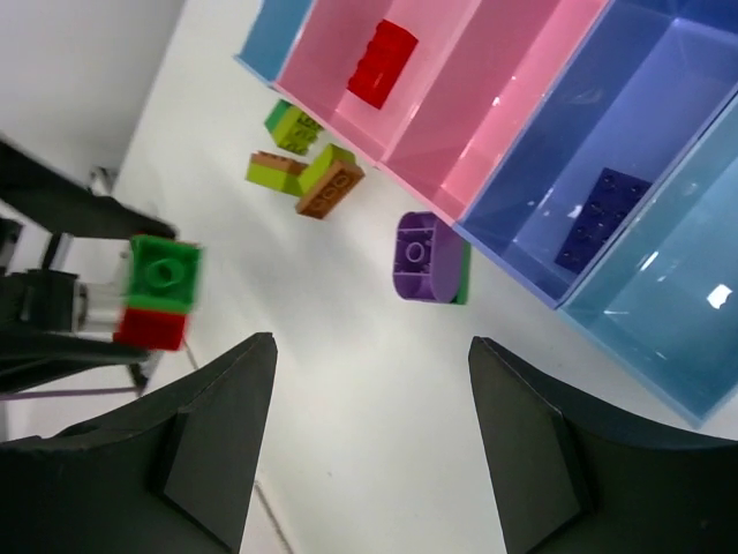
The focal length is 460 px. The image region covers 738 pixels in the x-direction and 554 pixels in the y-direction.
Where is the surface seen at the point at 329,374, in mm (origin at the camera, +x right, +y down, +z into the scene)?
(-44, 83, 411)

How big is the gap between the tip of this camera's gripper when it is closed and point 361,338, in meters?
0.24

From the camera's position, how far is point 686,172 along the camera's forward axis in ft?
0.66

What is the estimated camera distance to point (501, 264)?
23.7 centimetres

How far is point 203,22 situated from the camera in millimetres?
614

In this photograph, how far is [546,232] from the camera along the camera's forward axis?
0.970ft

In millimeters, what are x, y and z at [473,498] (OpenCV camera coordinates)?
(67, 150, 314)

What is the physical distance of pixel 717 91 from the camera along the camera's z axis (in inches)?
9.56

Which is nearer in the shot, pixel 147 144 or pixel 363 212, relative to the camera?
pixel 363 212

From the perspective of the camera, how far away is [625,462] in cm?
5.8

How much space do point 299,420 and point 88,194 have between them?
0.28 meters

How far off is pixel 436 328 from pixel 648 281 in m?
0.14

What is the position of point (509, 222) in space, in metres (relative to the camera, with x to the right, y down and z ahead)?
(0.085, -0.039, 0.291)

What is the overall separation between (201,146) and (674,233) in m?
0.54

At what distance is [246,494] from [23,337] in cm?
14.9

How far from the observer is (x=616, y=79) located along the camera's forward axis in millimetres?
260

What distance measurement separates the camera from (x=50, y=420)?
32.99 inches

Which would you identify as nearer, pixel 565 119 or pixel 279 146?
pixel 565 119

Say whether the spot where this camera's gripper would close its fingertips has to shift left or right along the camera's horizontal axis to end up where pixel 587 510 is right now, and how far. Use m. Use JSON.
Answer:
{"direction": "right", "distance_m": 0.035}

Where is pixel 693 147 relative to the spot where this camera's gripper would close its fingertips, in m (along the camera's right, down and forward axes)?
(0.138, -0.079, 0.043)

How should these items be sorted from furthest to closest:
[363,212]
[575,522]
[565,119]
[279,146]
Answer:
[279,146] > [363,212] > [565,119] > [575,522]

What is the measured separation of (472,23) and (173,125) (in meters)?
0.51

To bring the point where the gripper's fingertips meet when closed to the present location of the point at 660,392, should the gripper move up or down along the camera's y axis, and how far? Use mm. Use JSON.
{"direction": "down", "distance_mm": 26}

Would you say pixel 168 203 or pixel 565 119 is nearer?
pixel 565 119

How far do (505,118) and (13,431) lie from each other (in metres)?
1.17

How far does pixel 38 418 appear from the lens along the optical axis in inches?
34.48

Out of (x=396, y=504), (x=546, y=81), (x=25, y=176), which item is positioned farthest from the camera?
(x=396, y=504)
